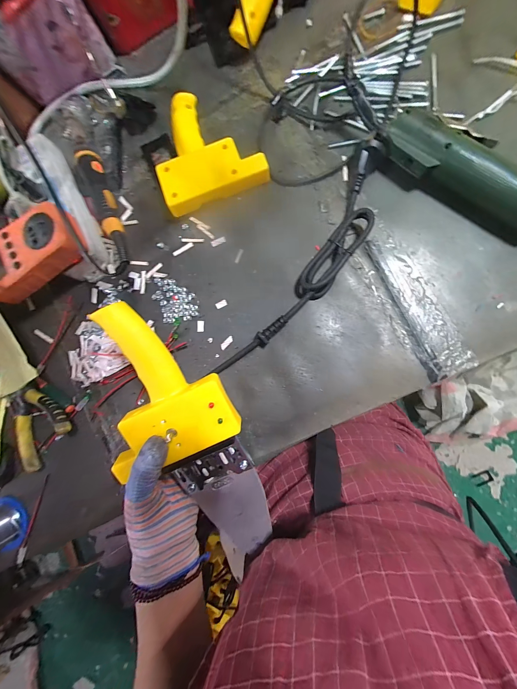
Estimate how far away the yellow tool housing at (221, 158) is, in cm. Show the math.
Edge pixels: (178, 92), (221, 199)
Physical size ≈ 14.5 cm
Apparent size = √((221 − 178)² + (199 − 92)²) = 115 px
Focal length ≈ 260 px
Distance from the camera = focal length × physical size ÷ apparent size = 260 × 14.5 ÷ 115 = 32.8 cm
